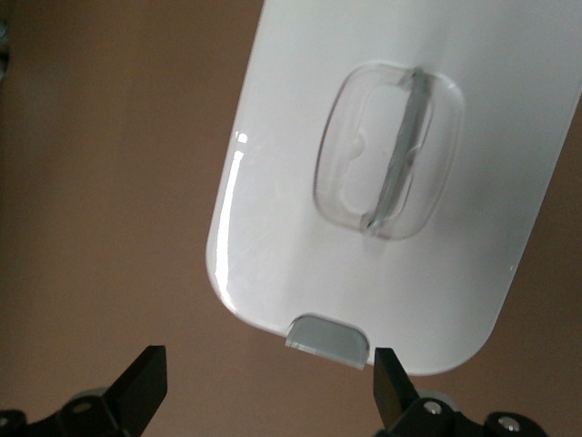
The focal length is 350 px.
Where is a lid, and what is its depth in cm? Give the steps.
Position in the image: (272, 227)
Edges: (232, 126), (541, 201)
Size in pixels = √((541 - 232)² + (201 - 126)²) = 318 px
Physical size ≈ 23.5 cm
Distance from the camera = focal length · physical size / size in pixels = 350 · 23.5 / 318 = 25.9 cm
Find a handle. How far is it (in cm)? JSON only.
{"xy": [401, 155], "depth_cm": 26.1}
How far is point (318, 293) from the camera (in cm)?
28.2
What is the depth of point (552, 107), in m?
0.243
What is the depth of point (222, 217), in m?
0.289
